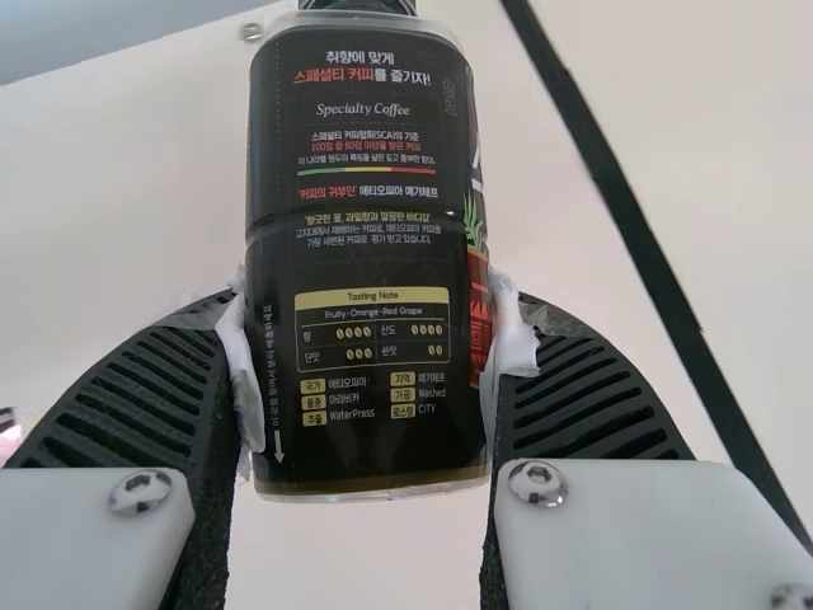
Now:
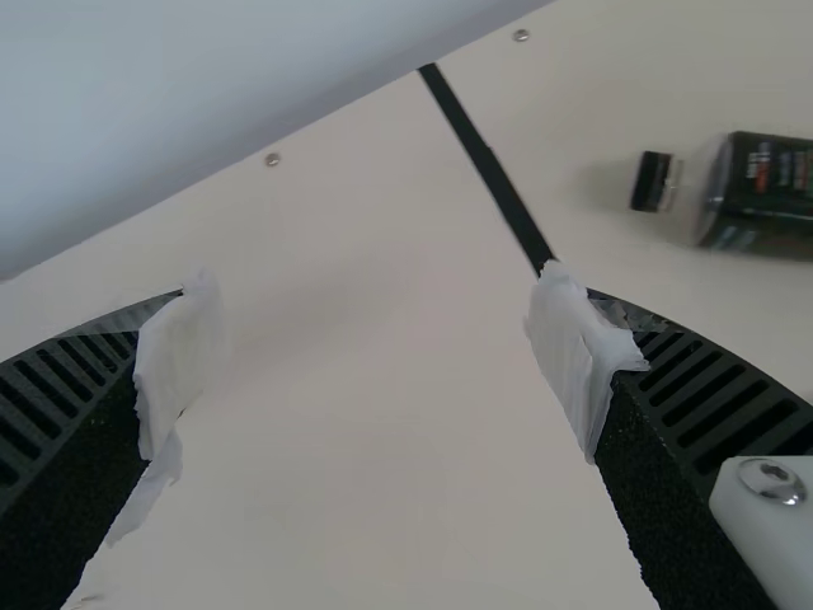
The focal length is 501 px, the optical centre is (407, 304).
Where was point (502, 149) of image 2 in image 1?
[593, 82]
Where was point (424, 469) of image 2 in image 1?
[488, 499]
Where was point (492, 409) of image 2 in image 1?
hidden
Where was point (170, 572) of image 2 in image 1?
out of view
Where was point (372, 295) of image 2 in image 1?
hidden
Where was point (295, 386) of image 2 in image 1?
hidden
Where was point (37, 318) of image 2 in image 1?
out of view
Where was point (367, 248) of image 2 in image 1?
hidden
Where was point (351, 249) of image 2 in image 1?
hidden
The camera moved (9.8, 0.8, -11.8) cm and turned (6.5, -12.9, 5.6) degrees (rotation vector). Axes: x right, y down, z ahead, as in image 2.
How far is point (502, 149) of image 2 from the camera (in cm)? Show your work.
Match in image 1: (593, 82)
Lens distortion: small
Without the rotation = (593, 82) rotated by (-6.5, 12.9, -5.6) degrees = (700, 103)
Disparity in x = 700 − 502 = 198 px
Pixels from centre = 700 − 407 = 293 px
Depth = (focal length × move right − pixels from centre × move ahead) / disparity = (501 × 9.8 − 293 × (-11.8)) / 198 = (4909.8 − (-3457.4)) / 198 = 8367.2 / 198 = 42.3 cm
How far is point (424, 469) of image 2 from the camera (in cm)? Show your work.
Match in image 1: (488, 499)
Lens distortion: small
Without the rotation = (488, 499) rotated by (-6.5, 12.9, -5.6) degrees = (643, 569)
Disparity in x = 643 − 424 = 219 px
Pixels from centre = 643 − 407 = 236 px
Depth = (focal length × move right − pixels from centre × move ahead) / disparity = (501 × 9.8 − 236 × (-11.8)) / 219 = (4909.8 − (-2784.8)) / 219 = 7694.6 / 219 = 35.1 cm
